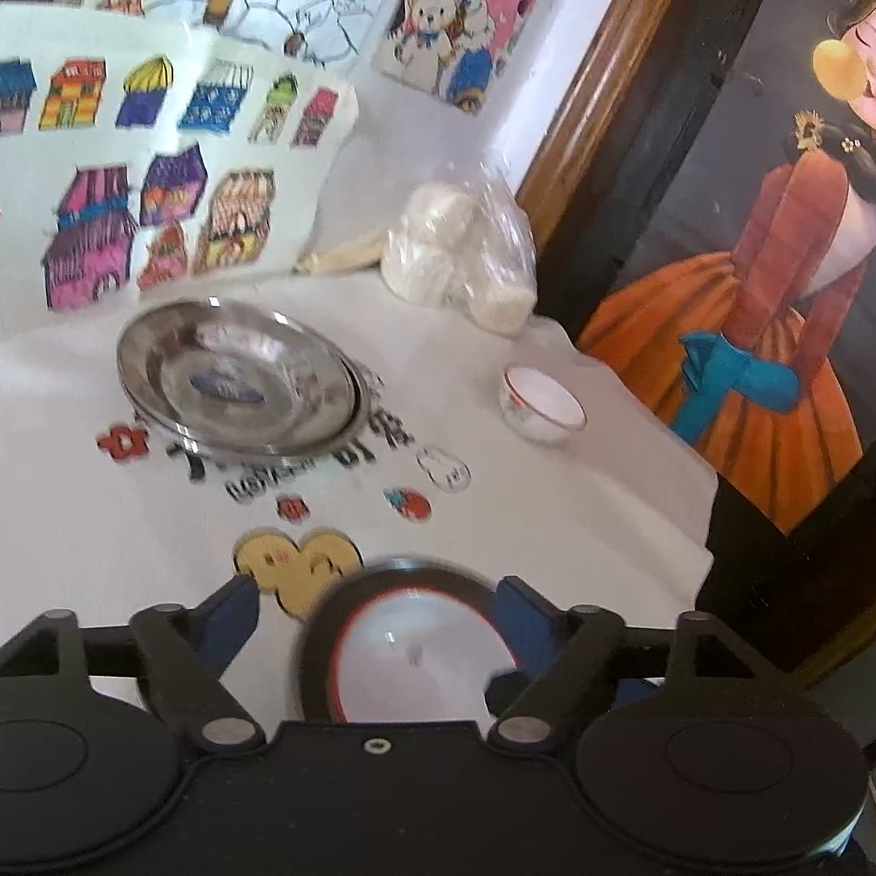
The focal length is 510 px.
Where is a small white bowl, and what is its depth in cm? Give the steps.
Location: (523, 385)
Endpoints: (501, 381), (574, 433)
Span in pixels = √((574 − 501)² + (433 − 381)²) = 90 px
Physical span ≈ 7.8 cm
Depth = focal length × physical span ÷ span in pixels = 510 × 7.8 ÷ 90 = 44.2 cm
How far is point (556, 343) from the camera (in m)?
0.65
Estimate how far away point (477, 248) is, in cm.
52.7
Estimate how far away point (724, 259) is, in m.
0.68
